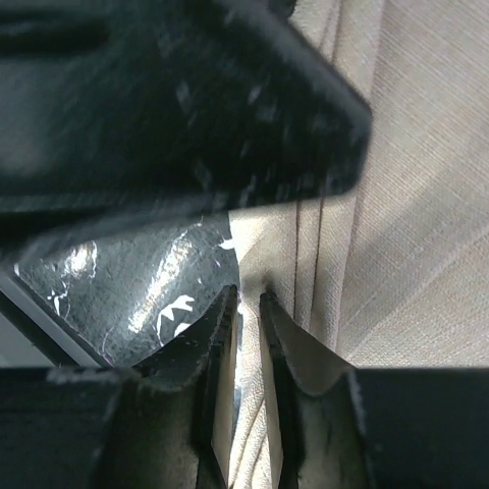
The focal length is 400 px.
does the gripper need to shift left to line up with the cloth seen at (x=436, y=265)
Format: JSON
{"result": false}
